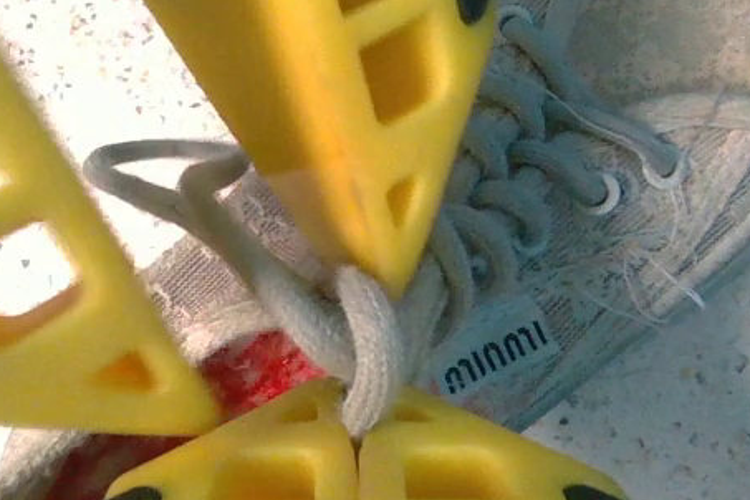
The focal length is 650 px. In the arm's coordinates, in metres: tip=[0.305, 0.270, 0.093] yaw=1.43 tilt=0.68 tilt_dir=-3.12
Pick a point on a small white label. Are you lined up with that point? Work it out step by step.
Small white label: at (507, 338)
Going straight down, the gripper lands at: (400, 369)
Gap right in the picture ≈ 0.025 m
Gap up in the picture ≈ 0.010 m
Picture right, in the arm's axes = (cos(yaw), sin(yaw)) = (cos(1.43), sin(1.43)) = (0.140, 0.990)
Picture up, in the arm's axes = (-sin(yaw), cos(yaw)) = (-0.990, 0.140)
Move = gap right × picture right + gap up × picture up = 0.025 × (0.140, 0.990) + 0.010 × (-0.990, 0.140) = (-0.006, 0.026) m
New position = tip + move = (0.305, 0.270) + (-0.006, 0.026) = (0.299, 0.296) m
Length of the move = √((-0.006)² + 0.026²) = 0.027 m
Lined up (within 0.02 m)? 0.027 ≥ 0.02, so no
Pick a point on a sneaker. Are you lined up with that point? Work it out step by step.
Sneaker: at (684, 60)
Going straight down, the gripper lands at: (400, 369)
Gap right in the picture ≈ 0.068 m
Gap up in the picture ≈ 0.069 m
Picture right, in the arm's axes = (cos(yaw), sin(yaw)) = (cos(1.43), sin(1.43)) = (0.140, 0.990)
Picture up, in the arm's axes = (-sin(yaw), cos(yaw)) = (-0.990, 0.140)
Move = gap right × picture right + gap up × picture up = 0.068 × (0.140, 0.990) + 0.069 × (-0.990, 0.140) = (-0.059, 0.077) m
New position = tip + move = (0.305, 0.270) + (-0.059, 0.077) = (0.246, 0.347) m
Length of the move = √((-0.059)² + 0.077²) = 0.097 m
Lined up (within 0.02 m)? 0.097 ≥ 0.02, so no
